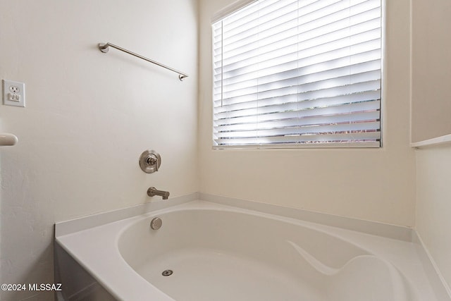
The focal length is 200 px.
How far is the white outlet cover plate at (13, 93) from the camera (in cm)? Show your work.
Opposite edges: (13, 81), (13, 106)
True size ≈ 10.4 cm
Size in the image = 106 − 81 = 25 px
Depth = focal length × true size ÷ size in the image = 200 × 10.4 ÷ 25 = 83.2 cm
